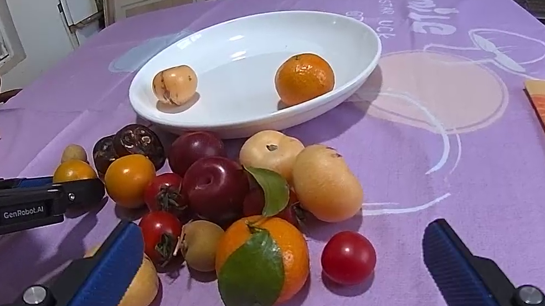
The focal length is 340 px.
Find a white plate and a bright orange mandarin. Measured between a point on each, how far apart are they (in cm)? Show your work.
White plate: pixel (236, 57), depth: about 40.7 cm
Bright orange mandarin: pixel (304, 77), depth: about 25.9 cm
Gap across the image: about 8.7 cm
Depth gap = 40.7 - 25.9 = 14.8 cm
Straight-line distance = sqrt(gap across the image^2 + depth gap^2) = sqrt(8.7^2 + 14.8^2) = 17.2 cm
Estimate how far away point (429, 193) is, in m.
0.199
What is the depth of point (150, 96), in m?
0.328
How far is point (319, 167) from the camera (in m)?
0.175
